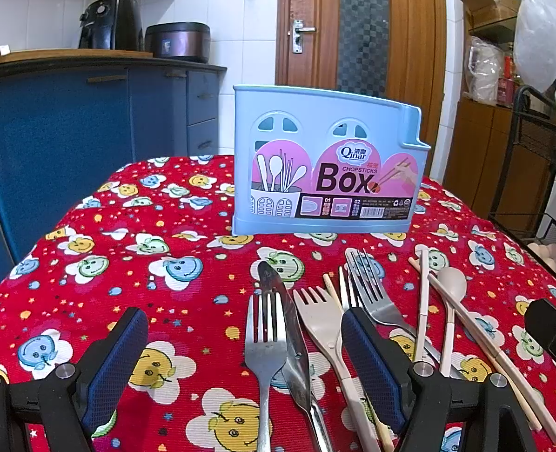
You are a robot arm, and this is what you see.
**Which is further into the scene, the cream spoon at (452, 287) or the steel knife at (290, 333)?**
That's the cream spoon.

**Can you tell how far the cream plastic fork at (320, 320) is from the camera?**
Roughly 168 millimetres from the viewpoint.

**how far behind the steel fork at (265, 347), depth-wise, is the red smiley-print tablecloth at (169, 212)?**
Just about 154 millimetres.

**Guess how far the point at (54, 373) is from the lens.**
Roughly 56 millimetres from the viewpoint.

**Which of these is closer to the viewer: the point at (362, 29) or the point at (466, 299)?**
The point at (466, 299) is closer to the camera.

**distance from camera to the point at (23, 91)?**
Estimated at 329 millimetres.

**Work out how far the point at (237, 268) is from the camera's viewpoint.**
Roughly 206 millimetres.

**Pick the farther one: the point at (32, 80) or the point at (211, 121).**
Probably the point at (211, 121).

